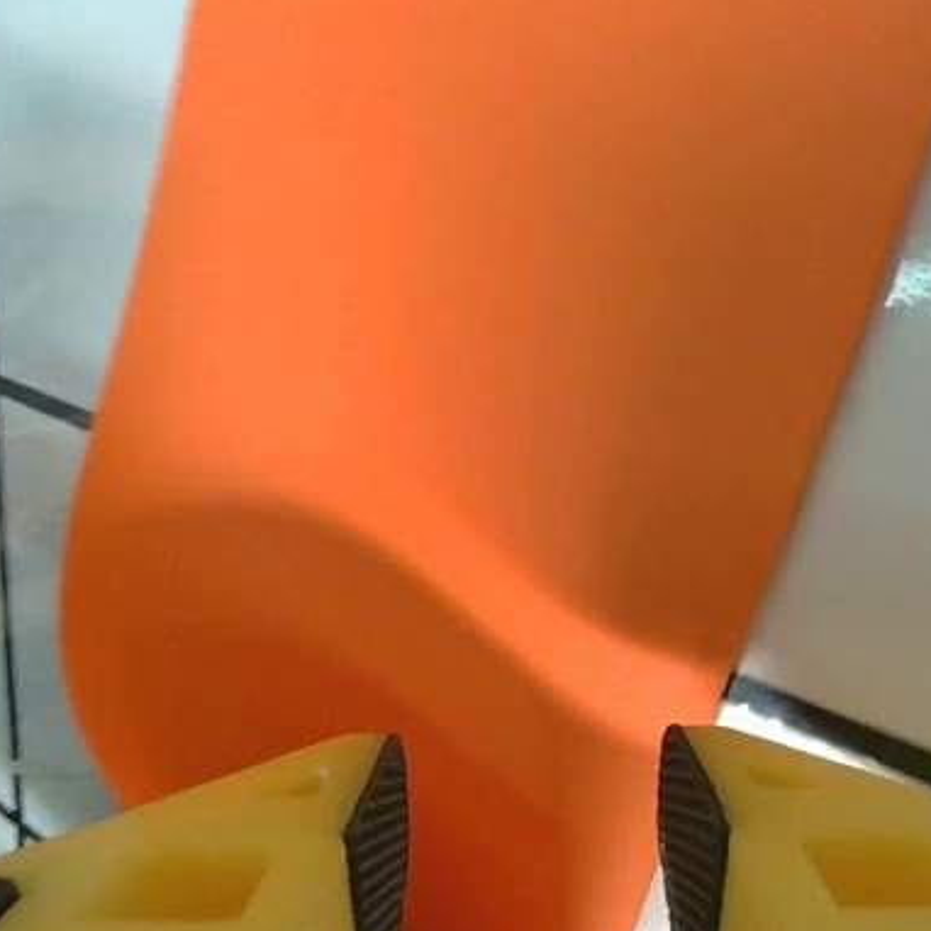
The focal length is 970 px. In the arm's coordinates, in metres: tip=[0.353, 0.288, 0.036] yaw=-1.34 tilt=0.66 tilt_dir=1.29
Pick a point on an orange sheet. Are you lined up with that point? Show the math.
Orange sheet: pixel (554, 115)
Spot straight below the gripper: (638, 698)
Error right in the image ≈ -0.008 m
Error up in the image ≈ 0.065 m
Image right, in the arm's axes = (cos(yaw), sin(yaw)) = (cos(-1.34), sin(-1.34)) = (0.229, -0.973)
Image up, in the arm's axes = (-sin(yaw), cos(yaw)) = (0.973, 0.229)
Move = error right × image right + error up × image up = -0.008 × (0.229, -0.973) + 0.065 × (0.973, 0.229) = (0.061, 0.023) m
New position = tip + move = (0.353, 0.288) + (0.061, 0.023) = (0.414, 0.311) m
Length of the move = √(0.061² + 0.023²) = 0.065 m
Lined up (within 0.02 m)? 0.065 ≥ 0.02, so no
